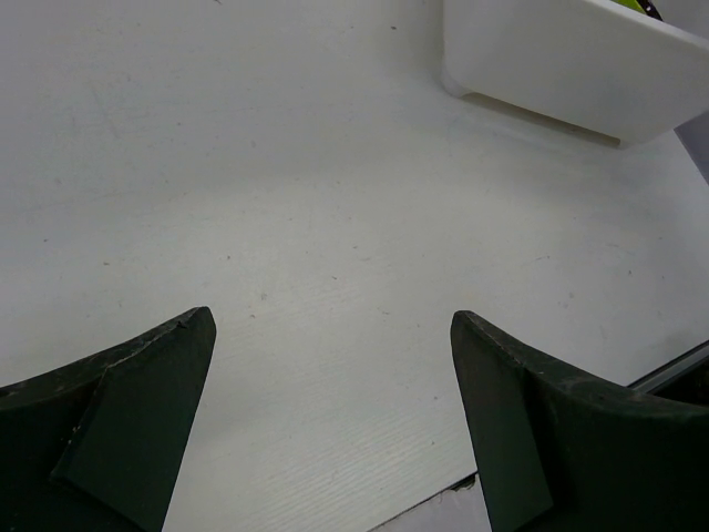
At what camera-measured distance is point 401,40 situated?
0.52 m

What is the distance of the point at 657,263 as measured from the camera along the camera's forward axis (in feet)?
1.73

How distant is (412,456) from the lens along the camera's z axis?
36.3 cm

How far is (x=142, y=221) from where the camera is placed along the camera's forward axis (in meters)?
0.36

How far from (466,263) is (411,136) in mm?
152

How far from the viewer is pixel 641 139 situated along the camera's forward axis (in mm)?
543

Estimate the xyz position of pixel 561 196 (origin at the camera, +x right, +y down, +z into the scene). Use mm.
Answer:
(255, -87, 513)

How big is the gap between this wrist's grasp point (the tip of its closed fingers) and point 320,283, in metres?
0.24

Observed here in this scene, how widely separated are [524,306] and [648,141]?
0.993ft

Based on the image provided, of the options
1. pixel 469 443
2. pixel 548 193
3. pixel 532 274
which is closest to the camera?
pixel 469 443

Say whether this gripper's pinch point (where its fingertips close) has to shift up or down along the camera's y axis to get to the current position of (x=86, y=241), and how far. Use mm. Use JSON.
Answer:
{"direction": "up", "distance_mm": 40}

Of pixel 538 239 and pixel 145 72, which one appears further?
pixel 538 239

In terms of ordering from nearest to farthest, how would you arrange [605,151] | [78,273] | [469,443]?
[78,273] → [469,443] → [605,151]

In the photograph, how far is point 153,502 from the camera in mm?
106

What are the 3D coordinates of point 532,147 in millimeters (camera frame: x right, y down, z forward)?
(226, -149, 525)

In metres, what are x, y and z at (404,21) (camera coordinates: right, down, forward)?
(0.073, -0.307, 0.534)

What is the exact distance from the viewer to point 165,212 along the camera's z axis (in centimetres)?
37.0

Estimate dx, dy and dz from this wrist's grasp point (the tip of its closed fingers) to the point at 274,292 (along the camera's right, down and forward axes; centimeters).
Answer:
(-5.7, 0.2, 22.6)

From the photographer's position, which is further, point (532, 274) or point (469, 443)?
point (532, 274)

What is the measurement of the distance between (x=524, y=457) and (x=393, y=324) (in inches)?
12.18

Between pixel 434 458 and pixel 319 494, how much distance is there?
0.10 metres

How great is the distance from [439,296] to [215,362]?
0.21m

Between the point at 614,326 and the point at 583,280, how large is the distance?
5.9 centimetres

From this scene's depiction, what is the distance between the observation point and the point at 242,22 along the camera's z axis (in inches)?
18.13

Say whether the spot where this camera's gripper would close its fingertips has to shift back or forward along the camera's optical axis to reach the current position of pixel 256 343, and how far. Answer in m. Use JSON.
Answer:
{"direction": "forward", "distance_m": 0.207}

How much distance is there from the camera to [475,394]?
0.12 m
